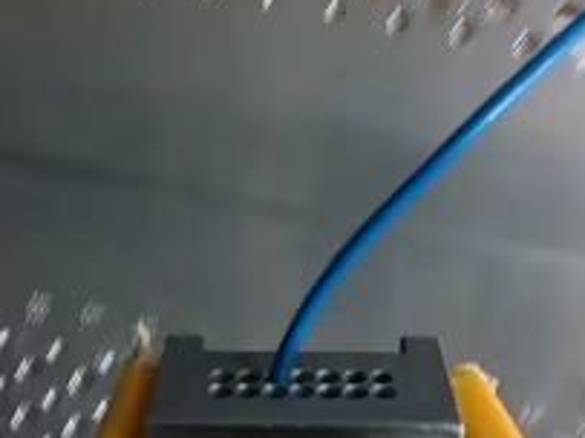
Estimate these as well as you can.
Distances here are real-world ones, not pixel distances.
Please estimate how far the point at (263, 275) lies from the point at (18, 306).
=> approx 9.2 centimeters
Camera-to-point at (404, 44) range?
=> Looks like 27.9 centimeters.
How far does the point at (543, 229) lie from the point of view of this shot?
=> 28.6 centimeters, roughly.
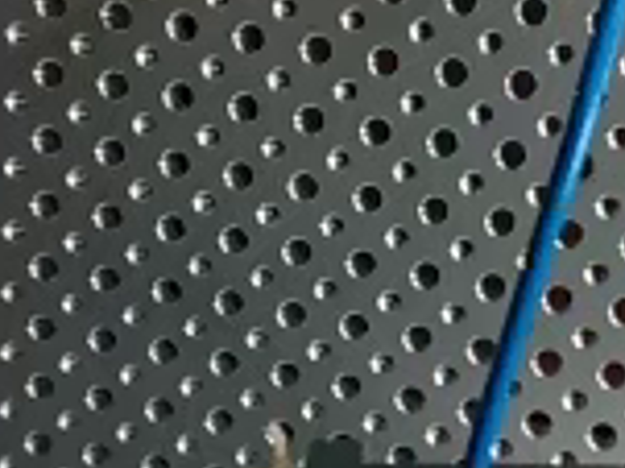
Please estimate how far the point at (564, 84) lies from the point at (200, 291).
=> approx 12.9 centimeters
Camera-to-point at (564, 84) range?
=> Looks like 34.6 centimeters.
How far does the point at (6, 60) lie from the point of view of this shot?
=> 39.4 centimeters, roughly.
